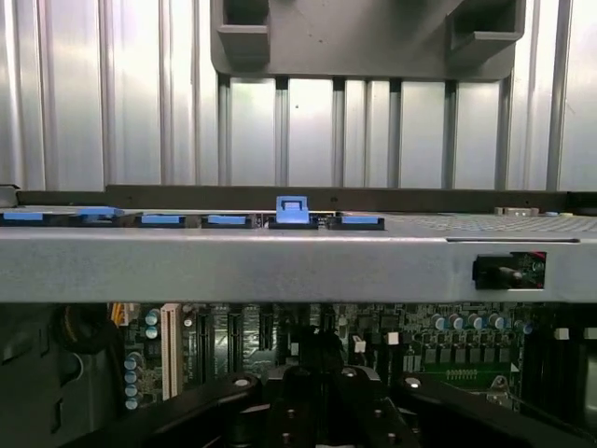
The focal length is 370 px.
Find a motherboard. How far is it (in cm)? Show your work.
Position in the image: (181, 345)
Edges: (127, 356), (522, 355)
Size in pixels = √((522 − 127)² + (356 − 355)²) = 395 px
Real size ≈ 27.0 cm
Distance from the camera = focal length × real size ÷ size in pixels = 370 × 27.0 ÷ 395 = 25.3 cm
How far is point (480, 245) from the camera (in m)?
0.094
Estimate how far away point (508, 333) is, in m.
0.253
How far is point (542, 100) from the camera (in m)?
0.261
